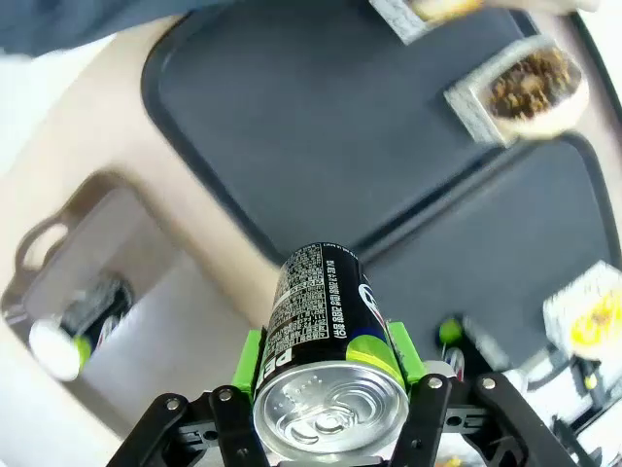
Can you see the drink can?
Yes.
